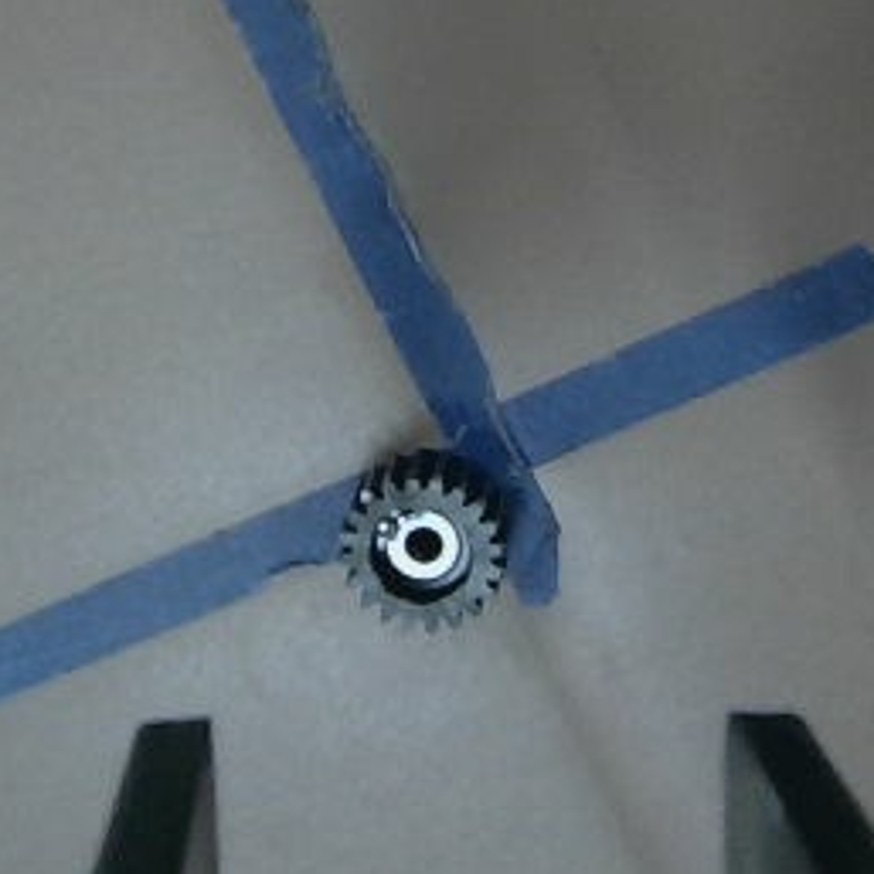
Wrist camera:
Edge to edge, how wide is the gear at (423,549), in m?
~0.022 meters.
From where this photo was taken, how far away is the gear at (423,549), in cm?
~21.0 centimeters.
